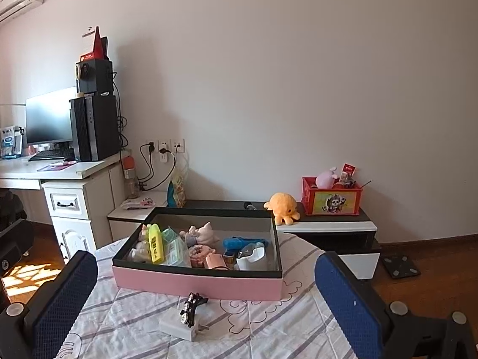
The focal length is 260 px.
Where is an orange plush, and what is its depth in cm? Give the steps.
Position in the image: (283, 204)
Edges: (273, 194), (293, 223)
Size in the image = √((293 − 273)² + (223 − 194)²) = 35 px
Real size ≈ 18.0 cm
Depth = focal length × real size ÷ size in the image = 260 × 18.0 ÷ 35 = 133.7 cm
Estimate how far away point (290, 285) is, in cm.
40.2
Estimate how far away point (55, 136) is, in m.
1.561
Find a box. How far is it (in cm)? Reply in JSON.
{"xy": [141, 277], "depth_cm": 39.8}
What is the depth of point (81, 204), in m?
1.198
